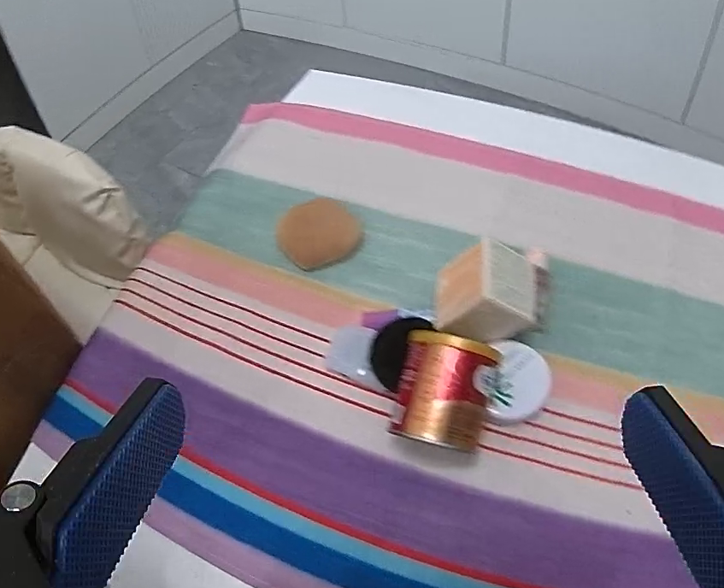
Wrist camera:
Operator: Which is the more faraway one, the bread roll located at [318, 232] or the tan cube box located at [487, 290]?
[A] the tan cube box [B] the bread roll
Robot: B
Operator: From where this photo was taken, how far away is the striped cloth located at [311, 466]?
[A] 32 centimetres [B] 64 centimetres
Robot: A
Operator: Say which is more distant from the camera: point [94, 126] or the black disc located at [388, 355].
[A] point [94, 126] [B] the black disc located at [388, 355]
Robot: A
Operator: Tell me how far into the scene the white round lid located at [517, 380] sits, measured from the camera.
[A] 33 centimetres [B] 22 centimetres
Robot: A
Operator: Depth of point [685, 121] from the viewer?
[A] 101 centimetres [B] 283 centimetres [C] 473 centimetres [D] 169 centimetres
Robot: A
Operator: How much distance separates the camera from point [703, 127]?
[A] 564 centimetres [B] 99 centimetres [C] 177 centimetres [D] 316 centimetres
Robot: B
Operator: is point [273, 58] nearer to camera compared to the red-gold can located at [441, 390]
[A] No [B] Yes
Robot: A
